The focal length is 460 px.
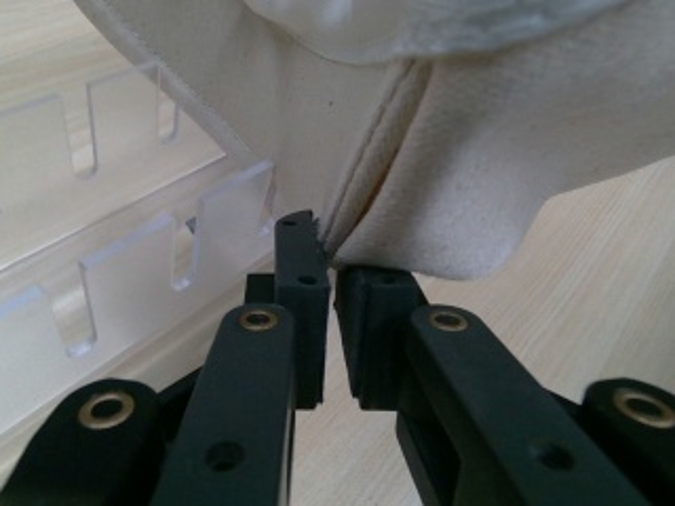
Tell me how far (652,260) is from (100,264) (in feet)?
0.953

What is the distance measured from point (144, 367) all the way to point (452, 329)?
13.1cm

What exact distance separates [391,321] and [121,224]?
155mm

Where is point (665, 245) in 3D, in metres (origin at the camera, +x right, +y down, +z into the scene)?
(0.193, -0.004, 0.288)

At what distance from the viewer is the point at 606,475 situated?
5.1 centimetres

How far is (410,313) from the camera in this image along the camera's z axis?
0.285 ft

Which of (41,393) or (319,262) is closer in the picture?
(319,262)

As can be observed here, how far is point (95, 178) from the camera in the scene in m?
0.181

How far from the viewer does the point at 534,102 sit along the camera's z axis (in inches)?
2.98

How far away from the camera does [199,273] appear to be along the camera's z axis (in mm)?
164

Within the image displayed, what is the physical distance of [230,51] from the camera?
0.444 ft

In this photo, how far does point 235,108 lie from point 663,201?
11.56 inches

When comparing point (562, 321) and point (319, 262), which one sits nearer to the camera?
point (319, 262)

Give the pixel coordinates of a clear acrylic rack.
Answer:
[60,306]

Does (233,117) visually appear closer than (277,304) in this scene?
No

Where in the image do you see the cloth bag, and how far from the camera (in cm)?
(437,180), 8.5 cm

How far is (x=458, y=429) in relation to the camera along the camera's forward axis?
0.204 feet

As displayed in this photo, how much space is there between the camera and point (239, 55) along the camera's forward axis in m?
0.134

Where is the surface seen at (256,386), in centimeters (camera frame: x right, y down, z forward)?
(-1.1, 1.8, 6.1)
